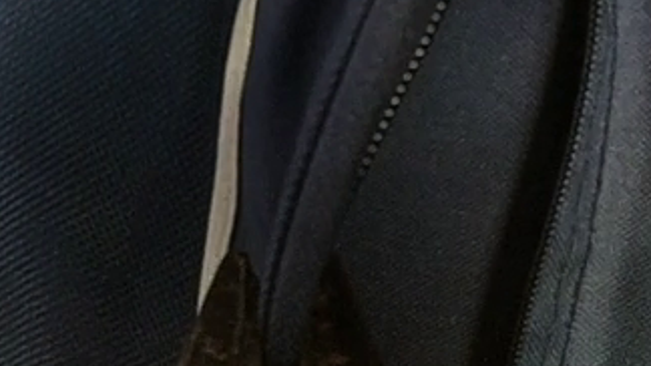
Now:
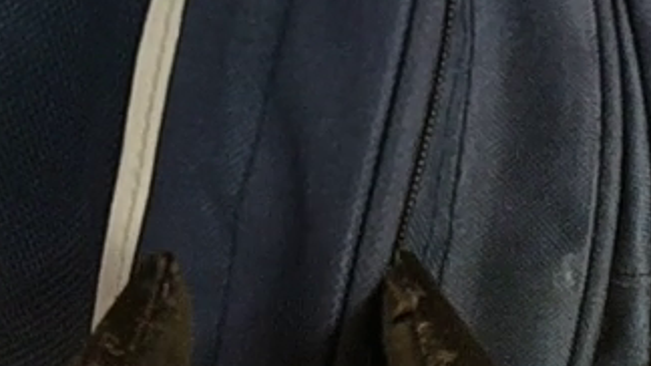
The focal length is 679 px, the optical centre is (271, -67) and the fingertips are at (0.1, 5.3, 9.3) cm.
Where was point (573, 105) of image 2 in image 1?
out of view
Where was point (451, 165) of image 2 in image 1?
[592, 176]
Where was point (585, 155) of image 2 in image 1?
out of view
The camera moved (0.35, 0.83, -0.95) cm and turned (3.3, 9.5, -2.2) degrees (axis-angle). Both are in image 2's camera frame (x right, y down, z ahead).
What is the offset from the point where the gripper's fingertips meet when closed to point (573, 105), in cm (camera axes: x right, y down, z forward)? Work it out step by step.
Match in image 1: out of view, so can't triangulate
Depth by eye ≈ 12.8 cm
Right of the camera ≈ 6.3 cm
Down from the camera ≈ 3.6 cm
Offset = (right, down, depth) - fingertips = (6.3, 3.6, 12.8) - (0.1, 5.3, 9.3) = (6.2, -1.7, 3.5) cm
Between the fingers? no
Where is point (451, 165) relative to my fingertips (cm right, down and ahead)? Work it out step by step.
Match in image 1: (592, 176)
Lens distortion: too large to triangulate
Depth by eye ≈ 12.9 cm
Right of the camera ≈ 3.6 cm
Down from the camera ≈ 4.7 cm
Offset = (right, down, depth) - fingertips = (3.6, 4.7, 12.9) - (0.1, 5.3, 9.3) = (3.5, -0.6, 3.6) cm
Between the fingers? no
